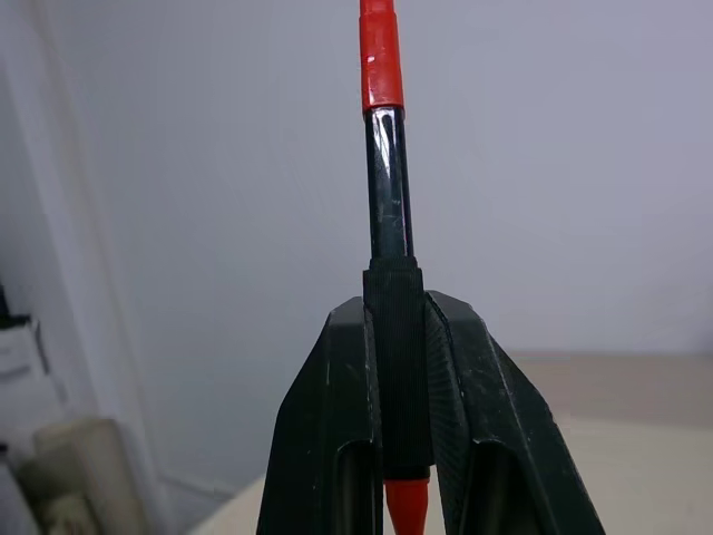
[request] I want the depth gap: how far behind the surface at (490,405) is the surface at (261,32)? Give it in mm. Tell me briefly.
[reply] By about 721 mm.
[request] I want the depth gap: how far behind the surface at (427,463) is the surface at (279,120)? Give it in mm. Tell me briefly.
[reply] By about 710 mm.
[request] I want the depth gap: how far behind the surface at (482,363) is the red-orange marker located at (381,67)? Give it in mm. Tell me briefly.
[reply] By about 40 mm.
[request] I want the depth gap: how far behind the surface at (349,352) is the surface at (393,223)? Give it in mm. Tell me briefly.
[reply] By about 27 mm.
